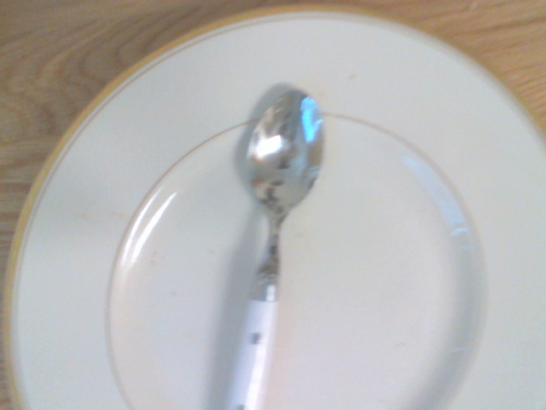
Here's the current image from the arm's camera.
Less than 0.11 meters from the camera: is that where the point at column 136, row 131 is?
no
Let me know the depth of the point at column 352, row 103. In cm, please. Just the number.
23.3
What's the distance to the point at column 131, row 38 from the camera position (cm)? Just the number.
23.6
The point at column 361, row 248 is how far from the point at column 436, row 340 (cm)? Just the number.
5.4
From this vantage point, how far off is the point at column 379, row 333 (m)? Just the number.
0.238
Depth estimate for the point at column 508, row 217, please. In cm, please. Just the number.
23.7
